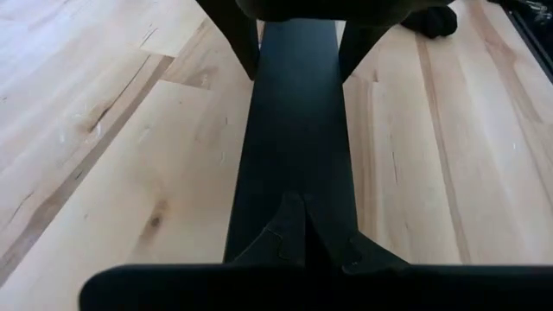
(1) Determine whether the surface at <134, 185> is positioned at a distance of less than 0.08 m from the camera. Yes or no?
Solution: No.
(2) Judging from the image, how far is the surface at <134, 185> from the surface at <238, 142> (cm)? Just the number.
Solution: 7.0
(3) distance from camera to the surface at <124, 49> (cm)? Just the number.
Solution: 23.8
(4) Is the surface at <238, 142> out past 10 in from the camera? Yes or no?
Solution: No.
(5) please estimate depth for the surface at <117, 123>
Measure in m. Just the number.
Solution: 0.190
